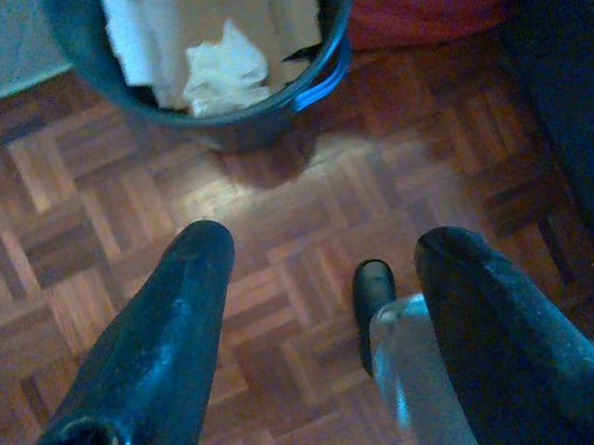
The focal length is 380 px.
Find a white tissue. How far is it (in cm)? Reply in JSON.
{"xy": [229, 69], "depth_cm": 46.8}
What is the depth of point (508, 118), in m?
0.638
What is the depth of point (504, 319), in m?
0.064
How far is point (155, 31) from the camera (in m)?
0.459
